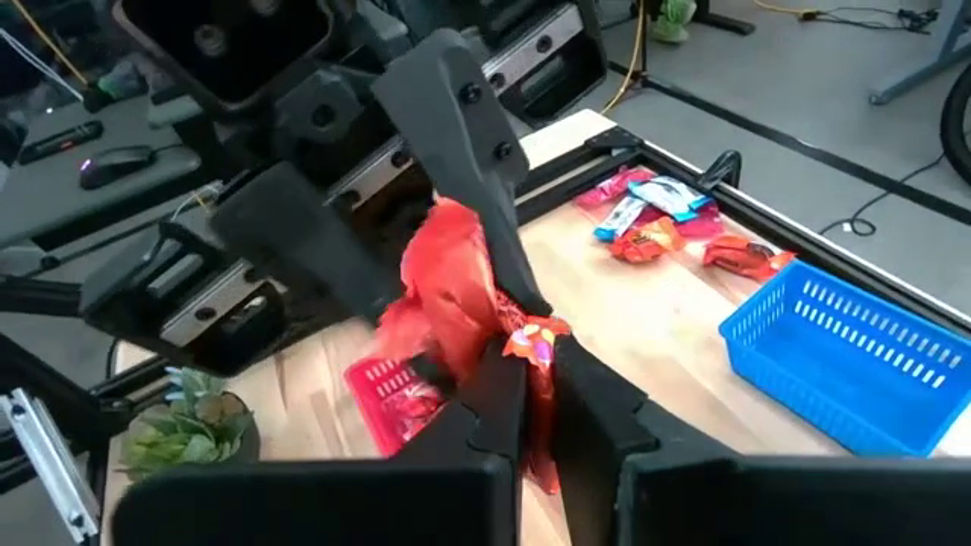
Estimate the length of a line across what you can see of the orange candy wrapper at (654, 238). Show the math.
Real size ~ 7.5 cm
Edges: (615, 255), (677, 230)
Apparent size = sqrt((677 - 615)**2 + (255 - 230)**2) = 67 px
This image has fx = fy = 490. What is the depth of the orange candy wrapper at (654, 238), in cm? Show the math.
Distance = focal length * real size / apparent size = 490 * 7.5 / 67 = 54.9 cm
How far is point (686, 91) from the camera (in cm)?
246.4
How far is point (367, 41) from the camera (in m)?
0.15
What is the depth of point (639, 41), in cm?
246.2
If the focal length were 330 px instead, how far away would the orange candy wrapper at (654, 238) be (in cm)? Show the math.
Distance = focal length * real size / apparent size = 330 * 7.5 / 67 = 36.9 cm
